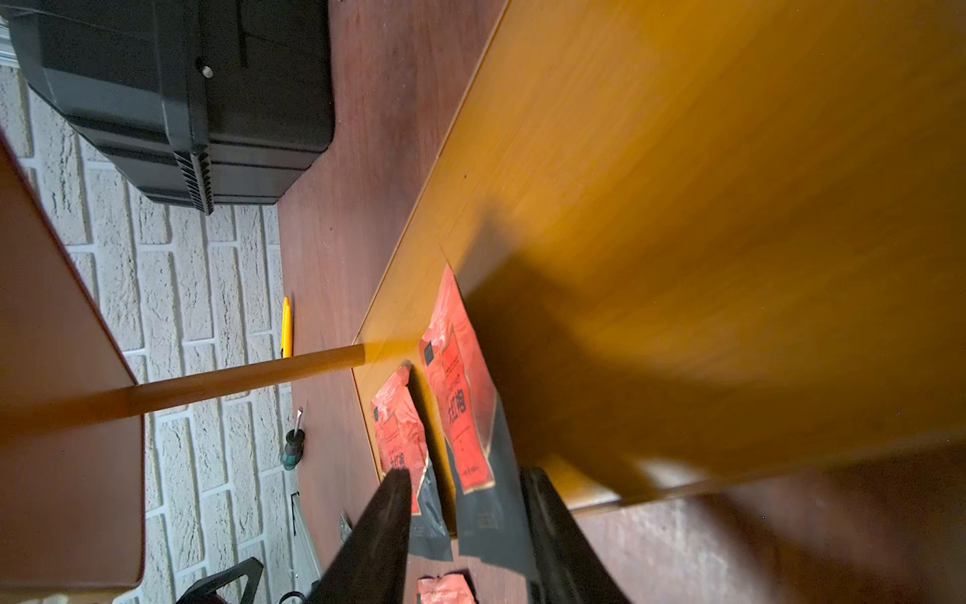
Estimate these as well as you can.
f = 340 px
Teleop check: in the wrist view, should I jog up or down to line up with the black toolbox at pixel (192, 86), and how far (centimeters)? Answer in JSON. Use signs: + is up.
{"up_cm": 10.4}
Estimate how far the black toolbox sits to the left or right of the gripper tips. [centimeters] Answer in JSON. Positive means right.
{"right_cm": -18.5}
How far forward of the tool tip is the black toolbox, along the tool axis (centimeters)? Answer in JSON.
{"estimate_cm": 19.6}
